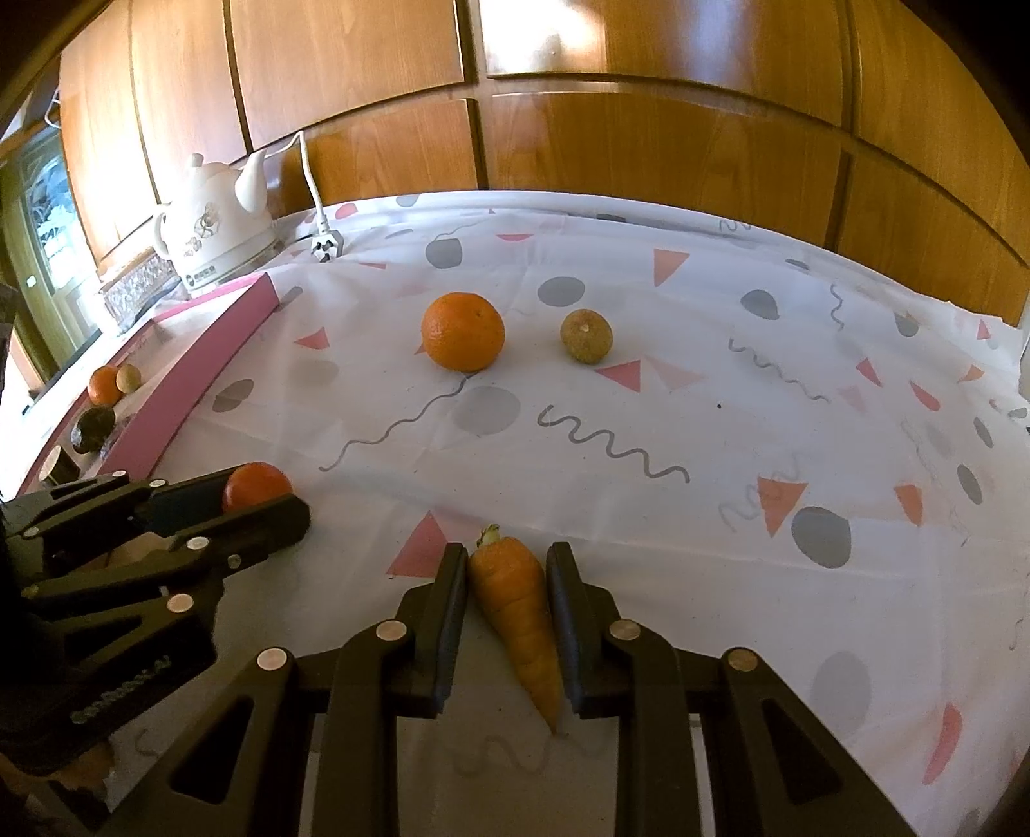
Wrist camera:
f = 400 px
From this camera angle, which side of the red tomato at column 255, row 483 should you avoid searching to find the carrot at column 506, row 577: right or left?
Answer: Left
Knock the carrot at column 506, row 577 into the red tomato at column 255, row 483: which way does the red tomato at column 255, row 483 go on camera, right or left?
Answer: Left
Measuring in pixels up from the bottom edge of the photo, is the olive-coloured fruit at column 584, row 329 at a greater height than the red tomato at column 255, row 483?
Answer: Yes
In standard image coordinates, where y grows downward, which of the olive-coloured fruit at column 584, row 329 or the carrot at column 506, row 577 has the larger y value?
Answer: The carrot
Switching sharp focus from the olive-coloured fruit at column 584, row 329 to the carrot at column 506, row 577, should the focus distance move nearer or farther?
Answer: Nearer
